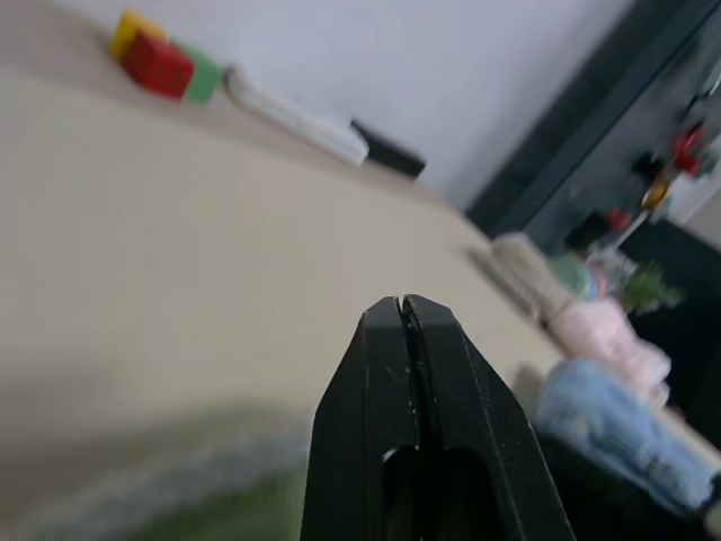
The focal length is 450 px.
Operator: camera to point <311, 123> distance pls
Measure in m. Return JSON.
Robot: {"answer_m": 0.55}
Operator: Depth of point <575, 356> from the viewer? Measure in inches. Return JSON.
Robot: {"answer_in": 20}
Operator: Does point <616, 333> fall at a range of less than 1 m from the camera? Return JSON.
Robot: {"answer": true}
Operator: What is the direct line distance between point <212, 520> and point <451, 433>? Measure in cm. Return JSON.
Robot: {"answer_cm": 10}
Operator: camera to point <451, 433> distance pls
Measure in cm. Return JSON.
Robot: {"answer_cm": 6}
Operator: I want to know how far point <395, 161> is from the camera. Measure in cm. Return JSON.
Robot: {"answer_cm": 72}
